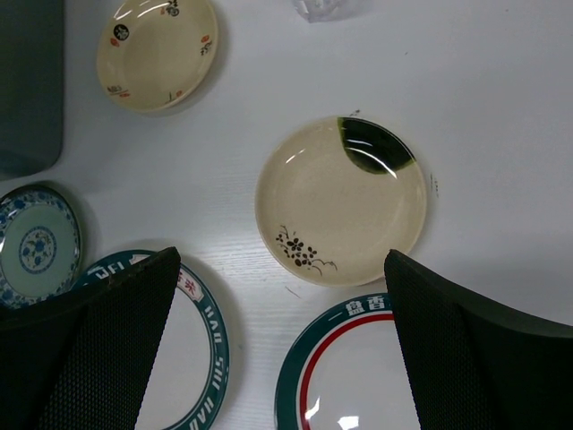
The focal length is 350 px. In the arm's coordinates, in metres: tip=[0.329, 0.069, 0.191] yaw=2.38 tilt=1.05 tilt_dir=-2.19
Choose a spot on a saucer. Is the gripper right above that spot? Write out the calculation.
Saucer: at (343, 378)
Where the gripper would land: (338, 264)
Gap right in the image ≈ 0.001 m
Gap up in the image ≈ -0.097 m
Image right, in the arm's axes = (cos(yaw), sin(yaw)) = (cos(2.38), sin(2.38)) = (-0.724, 0.690)
Image up, in the arm's axes = (-sin(yaw), cos(yaw)) = (-0.690, -0.724)
Move = gap right * image right + gap up * image up = 0.001 * (-0.724, 0.690) + (-0.097) * (-0.690, -0.724) = (0.066, 0.071) m
Target = tip + move = (0.329, 0.069) + (0.066, 0.071) = (0.395, 0.140) m
Length of the move = sqrt(0.066^2 + 0.071^2) = 0.097 m
Lined up (within 0.02 m)? 0.097 >= 0.02, so no
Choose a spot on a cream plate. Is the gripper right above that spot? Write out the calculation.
Cream plate: at (158, 44)
Where the gripper would land: (338, 264)
Gap right in the image ≈ -0.199 m
Gap up in the image ≈ 0.247 m
Image right, in the arm's axes = (cos(yaw), sin(yaw)) = (cos(2.38), sin(2.38)) = (-0.724, 0.690)
Image up, in the arm's axes = (-sin(yaw), cos(yaw)) = (-0.690, -0.724)
Move = gap right * image right + gap up * image up = -0.199 * (-0.724, 0.690) + 0.247 * (-0.690, -0.724) = (-0.026, -0.316) m
Target = tip + move = (0.329, 0.069) + (-0.026, -0.316) = (0.303, -0.247) m
Length of the move = sqrt((-0.026)^2 + (-0.316)^2) = 0.317 m
Lined up (within 0.02 m)? 0.317 >= 0.02, so no
